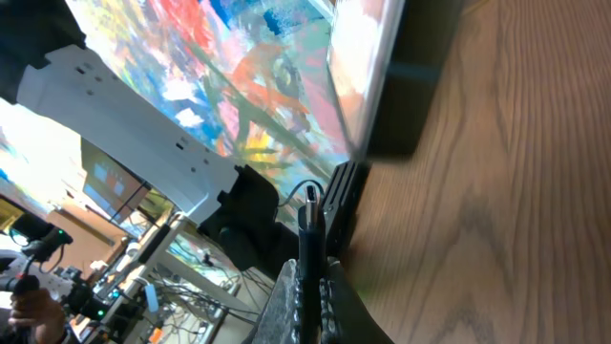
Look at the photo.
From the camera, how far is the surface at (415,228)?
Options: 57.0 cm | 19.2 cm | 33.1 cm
33.1 cm
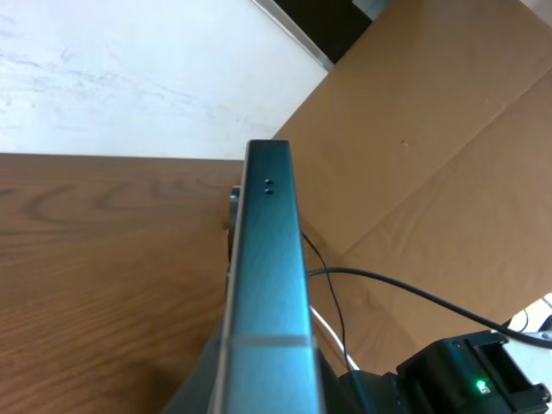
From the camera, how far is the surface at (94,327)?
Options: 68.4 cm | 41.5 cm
41.5 cm
